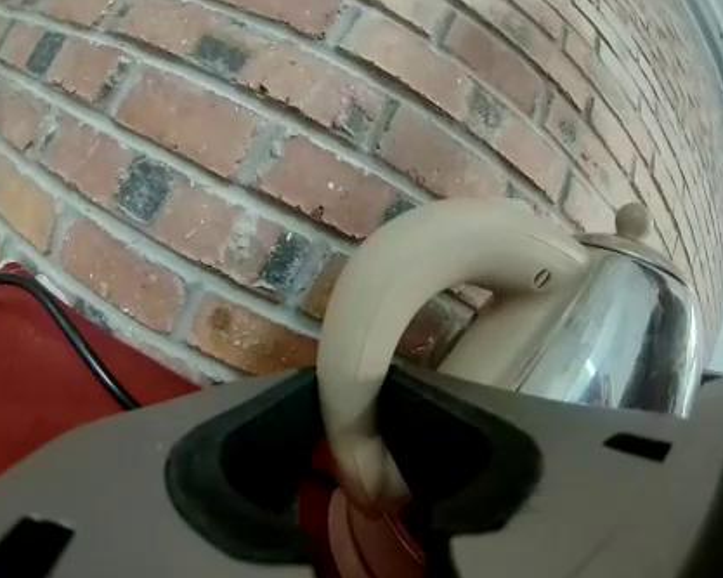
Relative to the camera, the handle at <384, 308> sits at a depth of 84mm.
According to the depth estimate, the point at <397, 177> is 166mm from the camera.
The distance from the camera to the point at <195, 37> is 107mm.
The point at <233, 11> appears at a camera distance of 107mm.
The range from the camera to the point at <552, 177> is 198mm.
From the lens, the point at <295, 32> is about 123mm away.
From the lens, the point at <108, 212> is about 126mm away.
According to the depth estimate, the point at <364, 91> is 145mm from the camera.
